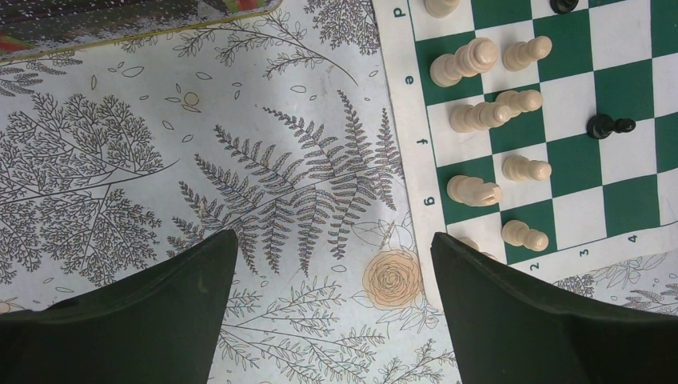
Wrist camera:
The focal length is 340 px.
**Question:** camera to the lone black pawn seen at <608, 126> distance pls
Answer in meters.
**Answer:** 0.210 m

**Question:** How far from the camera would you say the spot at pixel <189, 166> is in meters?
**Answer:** 0.192 m

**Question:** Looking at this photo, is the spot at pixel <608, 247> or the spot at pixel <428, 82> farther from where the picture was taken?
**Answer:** The spot at pixel <608, 247>

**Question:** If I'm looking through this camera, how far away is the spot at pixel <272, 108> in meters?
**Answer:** 0.193 m

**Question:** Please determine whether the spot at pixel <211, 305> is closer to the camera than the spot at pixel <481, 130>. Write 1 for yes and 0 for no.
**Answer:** 1

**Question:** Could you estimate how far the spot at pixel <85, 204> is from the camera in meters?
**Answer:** 0.188 m

